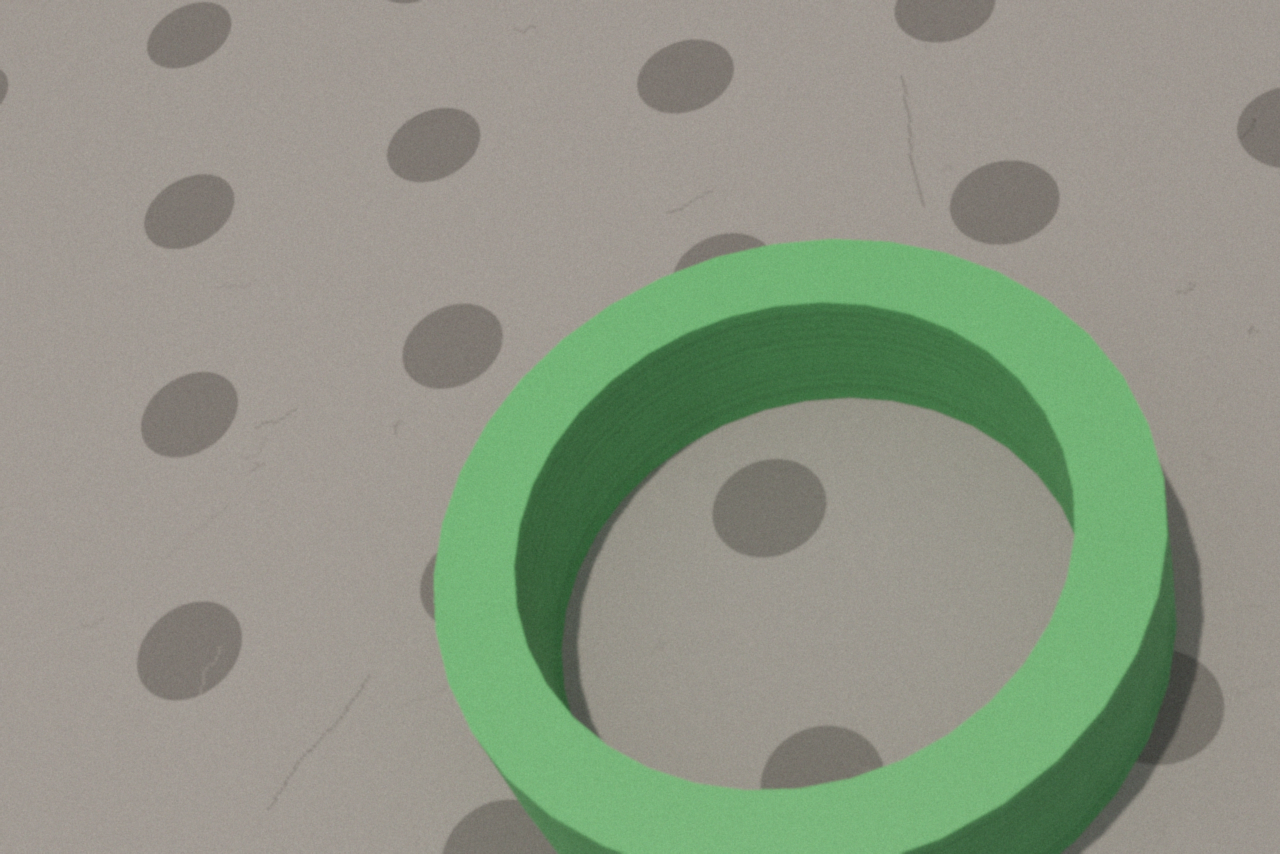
The real-world distance between the surface at (799, 254) and the surface at (1081, 776) is approximately 89 millimeters.
Of the two, the surface at (458, 632) and the surface at (36, 318), the farther is the surface at (36, 318).
Out of the surface at (419, 505) and the surface at (1081, 776), the one further from the camera is the surface at (419, 505).
